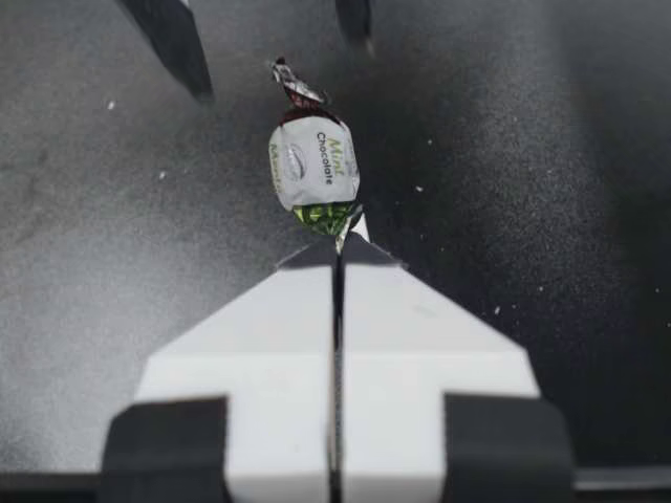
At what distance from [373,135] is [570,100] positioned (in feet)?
0.355

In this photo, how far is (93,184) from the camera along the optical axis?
1.315 ft

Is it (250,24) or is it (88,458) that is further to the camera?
(250,24)

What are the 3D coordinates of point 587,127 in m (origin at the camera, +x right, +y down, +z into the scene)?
(0.136, -0.071, 0.355)

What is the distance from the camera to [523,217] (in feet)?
1.142

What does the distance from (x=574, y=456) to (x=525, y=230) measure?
0.114m

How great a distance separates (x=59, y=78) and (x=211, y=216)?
0.488 feet

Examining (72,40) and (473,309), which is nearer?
(473,309)

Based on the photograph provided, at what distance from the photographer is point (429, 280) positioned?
348 millimetres

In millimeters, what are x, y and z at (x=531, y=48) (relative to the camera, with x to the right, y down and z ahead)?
(111, -119, 374)

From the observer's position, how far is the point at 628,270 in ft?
1.087

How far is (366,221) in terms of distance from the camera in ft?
1.188

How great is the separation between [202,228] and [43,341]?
0.363 ft

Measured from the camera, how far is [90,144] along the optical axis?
0.409 metres

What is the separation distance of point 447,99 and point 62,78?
0.803 ft

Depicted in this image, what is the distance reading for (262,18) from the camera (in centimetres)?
41.2

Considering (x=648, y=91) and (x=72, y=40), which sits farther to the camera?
(x=72, y=40)

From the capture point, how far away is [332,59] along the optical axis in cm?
39.5

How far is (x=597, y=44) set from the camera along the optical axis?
1.205 ft

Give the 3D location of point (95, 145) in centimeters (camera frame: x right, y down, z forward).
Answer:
(-14.5, -7.1, 40.8)

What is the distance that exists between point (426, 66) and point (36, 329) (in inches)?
10.60
